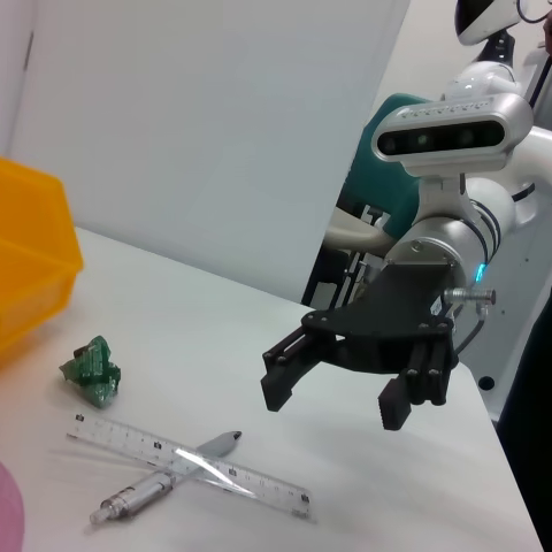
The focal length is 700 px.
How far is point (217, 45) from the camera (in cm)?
80.1
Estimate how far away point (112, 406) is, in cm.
48.5
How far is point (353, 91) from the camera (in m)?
0.790
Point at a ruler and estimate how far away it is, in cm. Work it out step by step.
Pixel: (135, 443)
Opposite edges: (70, 421), (310, 505)
Apparent size = sqrt((310 - 70)**2 + (505 - 421)**2) = 254 px
True size ~ 16.1 cm
Depth = focal length * true size / apparent size = 700 * 16.1 / 254 = 44.4 cm
